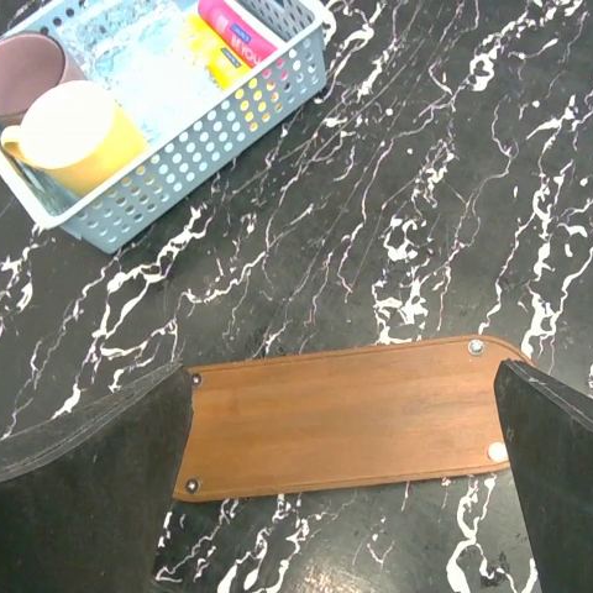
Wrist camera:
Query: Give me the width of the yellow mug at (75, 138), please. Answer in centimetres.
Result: About 7.6 centimetres, judging by the image.
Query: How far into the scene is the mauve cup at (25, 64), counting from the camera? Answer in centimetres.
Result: I'd estimate 46.4 centimetres.
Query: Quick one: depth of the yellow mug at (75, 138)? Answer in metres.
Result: It's roughly 0.408 metres from the lens.
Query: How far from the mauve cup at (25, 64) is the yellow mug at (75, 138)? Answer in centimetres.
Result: 12.5 centimetres
